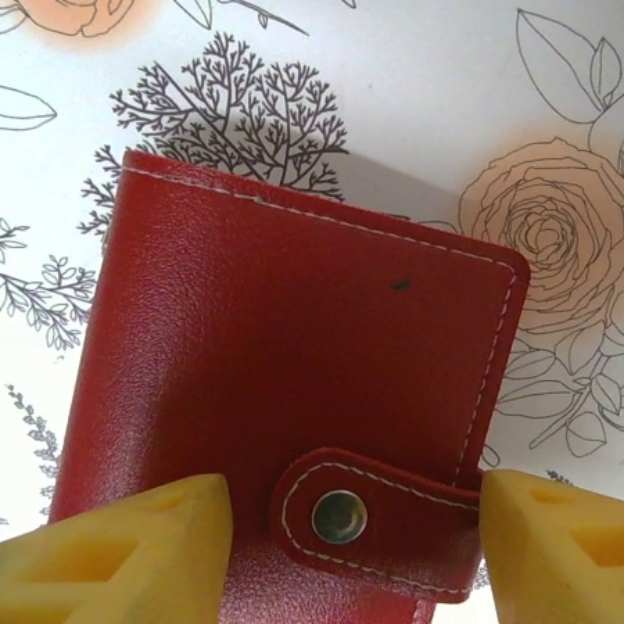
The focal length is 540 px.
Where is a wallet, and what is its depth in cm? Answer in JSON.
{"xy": [300, 345], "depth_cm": 9.3}
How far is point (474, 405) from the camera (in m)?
0.097
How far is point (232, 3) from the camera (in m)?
0.103
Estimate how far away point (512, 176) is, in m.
0.108
